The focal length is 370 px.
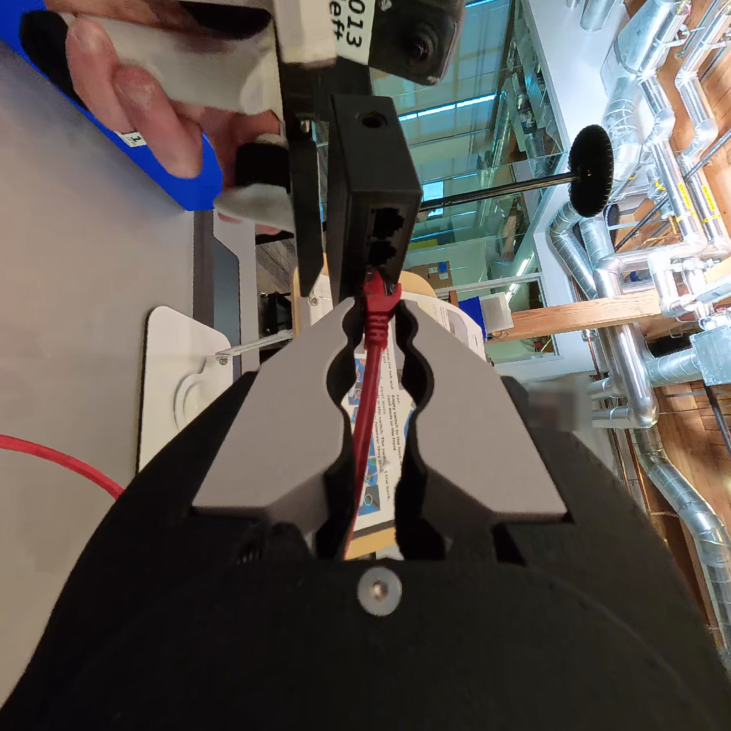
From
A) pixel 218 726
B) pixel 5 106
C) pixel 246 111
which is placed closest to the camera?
pixel 218 726

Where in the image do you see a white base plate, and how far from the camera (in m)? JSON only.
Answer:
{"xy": [171, 355], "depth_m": 0.430}

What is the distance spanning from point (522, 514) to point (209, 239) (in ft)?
1.920

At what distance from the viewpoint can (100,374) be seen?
1.119 feet

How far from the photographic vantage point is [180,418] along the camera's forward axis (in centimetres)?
42.8

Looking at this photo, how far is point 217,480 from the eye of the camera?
7.1cm

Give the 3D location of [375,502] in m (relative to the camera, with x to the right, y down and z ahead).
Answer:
(0.012, 0.146, 0.410)

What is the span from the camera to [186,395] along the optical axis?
0.439m

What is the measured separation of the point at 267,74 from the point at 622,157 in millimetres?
3422

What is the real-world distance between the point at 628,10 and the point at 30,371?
4.889 m

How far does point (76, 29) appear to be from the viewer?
13.5 cm

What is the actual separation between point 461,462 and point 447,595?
0.026 metres

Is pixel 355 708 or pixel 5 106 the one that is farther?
pixel 5 106

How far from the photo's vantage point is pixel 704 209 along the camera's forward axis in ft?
7.848

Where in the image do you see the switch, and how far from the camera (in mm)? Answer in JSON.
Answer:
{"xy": [370, 175], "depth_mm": 109}

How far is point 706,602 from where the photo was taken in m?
3.099

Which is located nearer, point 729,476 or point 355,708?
point 355,708

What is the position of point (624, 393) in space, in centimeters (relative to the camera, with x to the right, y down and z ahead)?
(206.6, 20.9, 288.9)

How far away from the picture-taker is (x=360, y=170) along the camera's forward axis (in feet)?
0.359
